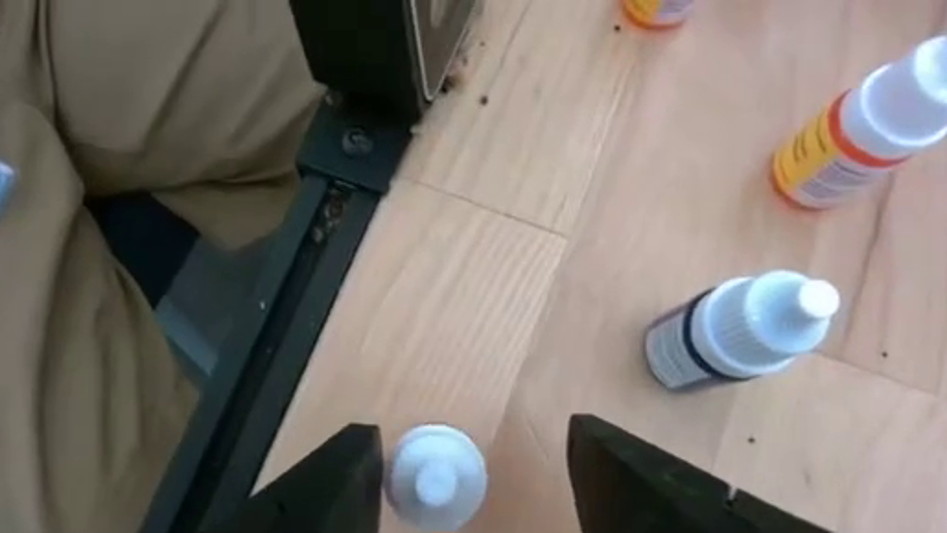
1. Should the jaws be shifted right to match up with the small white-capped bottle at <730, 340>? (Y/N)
Y
